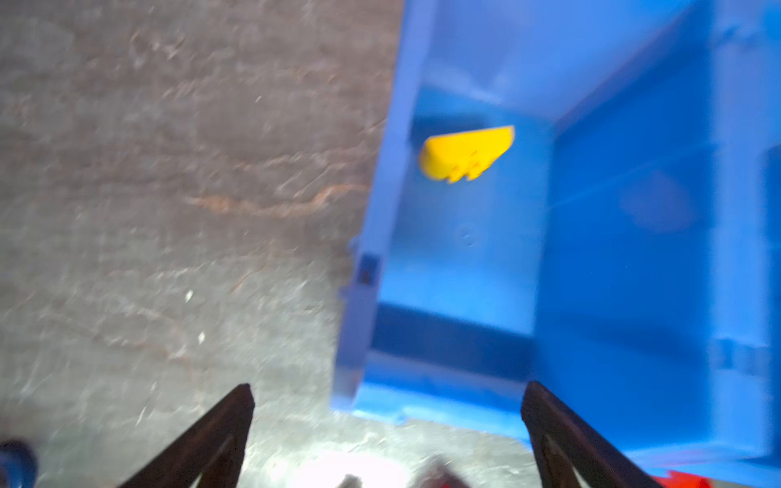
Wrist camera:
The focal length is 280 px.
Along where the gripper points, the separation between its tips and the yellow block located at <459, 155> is 5.3 in.
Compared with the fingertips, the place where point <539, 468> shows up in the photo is lower.
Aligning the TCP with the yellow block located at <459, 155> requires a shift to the right.
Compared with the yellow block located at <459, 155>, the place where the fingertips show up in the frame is lower.
